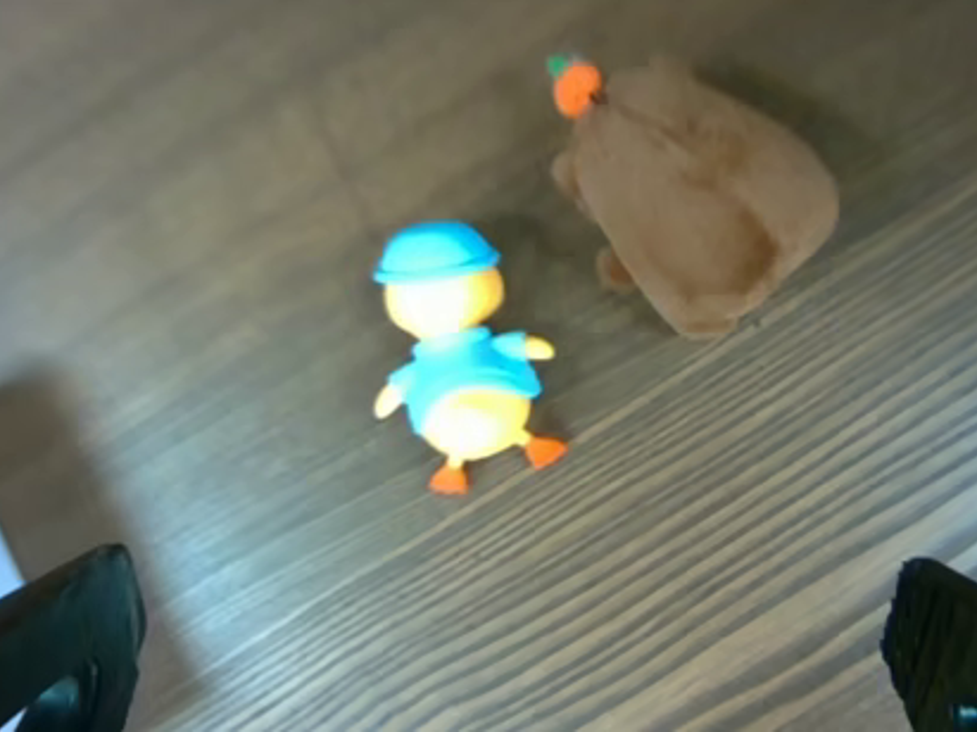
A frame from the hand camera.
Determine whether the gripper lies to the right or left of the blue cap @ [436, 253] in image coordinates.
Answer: right
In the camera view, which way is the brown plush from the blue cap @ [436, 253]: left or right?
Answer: right
